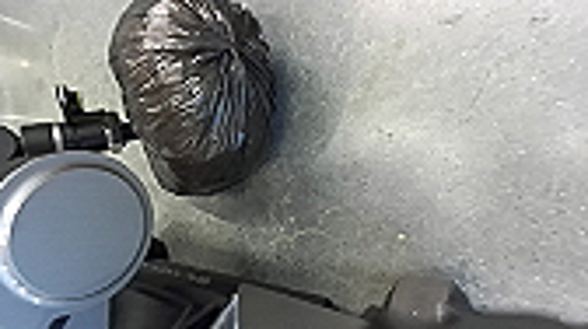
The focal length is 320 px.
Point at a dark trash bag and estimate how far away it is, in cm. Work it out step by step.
Pixel: (190, 61)
Endpoints: (124, 98), (271, 98)
Size in the image = 271 − 124 = 147 px
True size ≈ 18.4 cm
Distance = focal length × true size ÷ size in the image = 320 × 18.4 ÷ 147 = 40.1 cm
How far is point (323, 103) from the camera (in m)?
0.463
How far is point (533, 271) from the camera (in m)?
0.331
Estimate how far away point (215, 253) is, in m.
0.604
